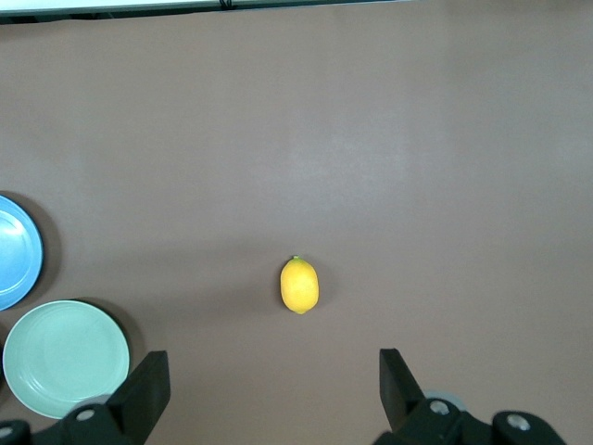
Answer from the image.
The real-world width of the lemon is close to 5.8 cm.
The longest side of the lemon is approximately 8.7 cm.
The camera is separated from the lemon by 55.1 cm.
